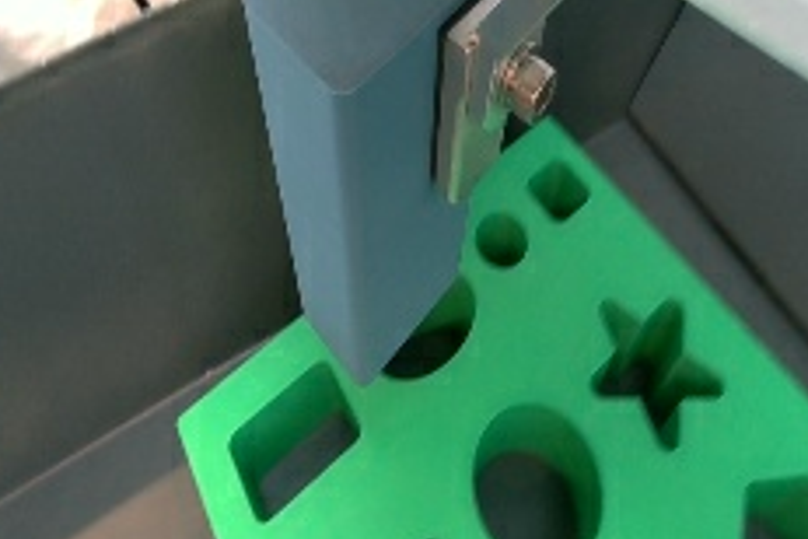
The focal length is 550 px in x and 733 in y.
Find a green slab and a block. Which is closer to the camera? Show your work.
Green slab: at (592, 348), depth ≈ 24.8 cm
Block: at (348, 29), depth ≈ 11.1 cm
Compare the depths: 11.1 < 24.8
Closer: block
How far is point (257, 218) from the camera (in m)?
0.29
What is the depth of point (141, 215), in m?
0.26
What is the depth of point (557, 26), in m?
0.30
